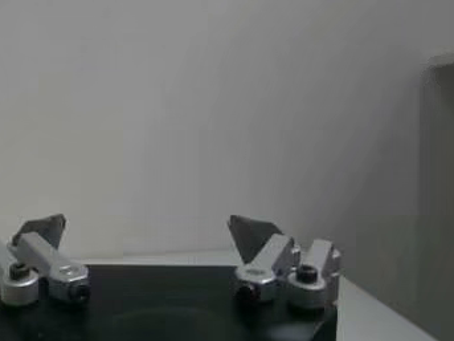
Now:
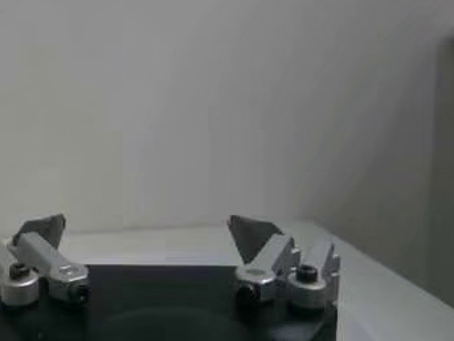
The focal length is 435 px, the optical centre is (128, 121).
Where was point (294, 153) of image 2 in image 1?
[282, 179]
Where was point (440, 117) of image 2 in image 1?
[425, 143]
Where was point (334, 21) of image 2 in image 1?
[318, 51]
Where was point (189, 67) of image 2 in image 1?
[179, 95]
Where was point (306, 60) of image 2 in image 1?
[292, 88]
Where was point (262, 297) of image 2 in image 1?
on the gripper
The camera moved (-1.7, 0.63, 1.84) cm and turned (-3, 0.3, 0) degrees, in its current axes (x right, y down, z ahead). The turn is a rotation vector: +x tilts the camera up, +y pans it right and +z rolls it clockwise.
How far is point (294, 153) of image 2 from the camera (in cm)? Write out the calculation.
Same point in image 1: (282, 179)
Lens distortion: small
With the camera's turn undone = (282, 179) rotated by (3, -0.3, 0) degrees = (279, 156)
Disparity in x = 279 - 294 = -15 px
Pixels from centre = 279 - 128 = 151 px
Depth = (focal length * move right - pixels from centre * move ahead) / disparity = (435 * (-1.7) - 151 * 1.84) / (-15) = (-739.5 - 277.84) / (-15) = -1017.34 / (-15) = 67.8 cm
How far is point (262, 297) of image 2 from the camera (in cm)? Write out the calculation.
Same point in image 1: it moves with the camera, so can't triangulate
Depth by eye ~ 14.3 cm
